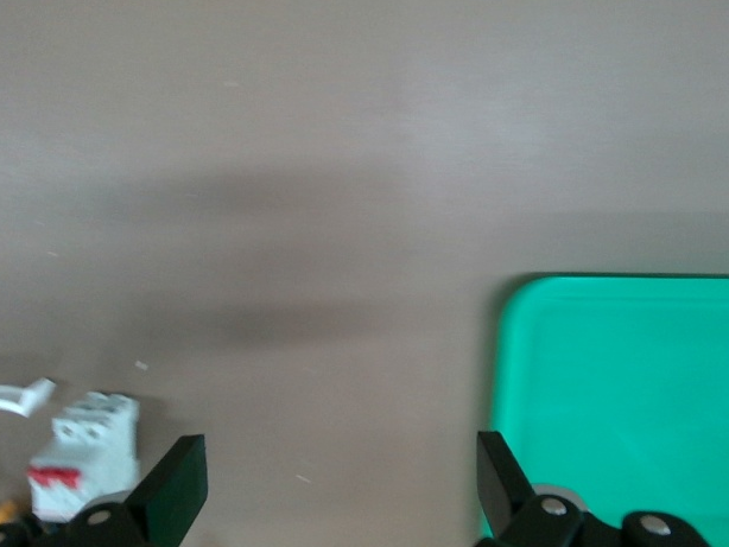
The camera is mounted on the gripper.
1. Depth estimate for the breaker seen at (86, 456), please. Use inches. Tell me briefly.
Seen from the camera, the breaker seen at (86, 456) lies at a depth of 12.4 in.
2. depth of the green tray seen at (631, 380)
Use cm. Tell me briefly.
The green tray seen at (631, 380) appears at a camera distance of 35.7 cm.
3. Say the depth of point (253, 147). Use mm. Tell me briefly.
Looking through the camera, point (253, 147) is about 319 mm away.
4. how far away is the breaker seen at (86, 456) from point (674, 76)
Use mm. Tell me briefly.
The breaker seen at (86, 456) lies at a distance from point (674, 76) of about 479 mm.
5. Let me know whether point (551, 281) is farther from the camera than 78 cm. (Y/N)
N
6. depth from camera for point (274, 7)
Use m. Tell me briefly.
Relative to the camera, point (274, 7) sits at a depth of 0.299 m.
